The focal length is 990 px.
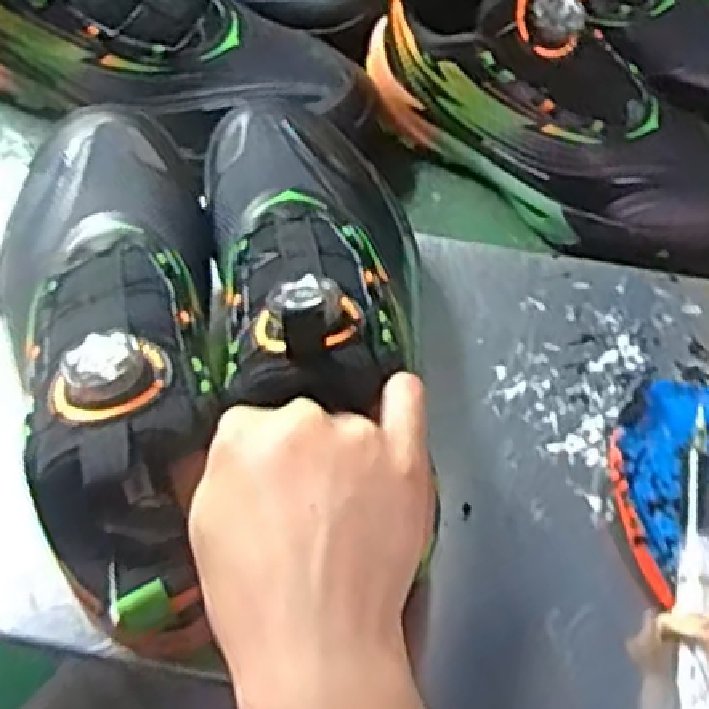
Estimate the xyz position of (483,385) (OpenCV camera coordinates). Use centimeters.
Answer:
(6.5, 1.5, 50.0)

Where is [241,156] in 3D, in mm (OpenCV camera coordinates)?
(-53, -94, 472)

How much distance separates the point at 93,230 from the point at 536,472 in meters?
0.232

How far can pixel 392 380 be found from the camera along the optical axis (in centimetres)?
37.9

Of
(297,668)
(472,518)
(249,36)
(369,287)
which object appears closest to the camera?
(297,668)

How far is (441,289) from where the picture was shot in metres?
0.522

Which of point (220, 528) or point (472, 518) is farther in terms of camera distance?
point (472, 518)

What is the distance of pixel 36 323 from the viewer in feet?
1.381

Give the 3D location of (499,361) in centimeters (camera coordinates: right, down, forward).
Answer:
(7.4, 0.3, 50.4)

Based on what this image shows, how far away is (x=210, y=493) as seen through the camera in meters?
0.346

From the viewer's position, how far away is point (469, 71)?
0.501 meters

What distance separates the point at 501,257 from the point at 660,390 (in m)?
0.117

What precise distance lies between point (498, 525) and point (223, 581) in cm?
17.7

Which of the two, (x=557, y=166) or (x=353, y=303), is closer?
(x=353, y=303)

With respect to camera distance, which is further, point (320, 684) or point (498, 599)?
point (498, 599)

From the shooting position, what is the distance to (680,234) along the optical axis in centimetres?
52.5

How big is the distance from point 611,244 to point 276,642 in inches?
12.07

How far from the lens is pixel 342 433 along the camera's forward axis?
1.134 feet

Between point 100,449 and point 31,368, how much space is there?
2.91 inches

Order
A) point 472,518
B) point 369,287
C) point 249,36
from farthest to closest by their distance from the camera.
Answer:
point 249,36 > point 472,518 > point 369,287

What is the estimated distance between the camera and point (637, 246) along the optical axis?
0.533 meters

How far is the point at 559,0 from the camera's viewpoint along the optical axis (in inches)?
18.69

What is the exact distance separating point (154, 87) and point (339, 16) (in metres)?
0.119
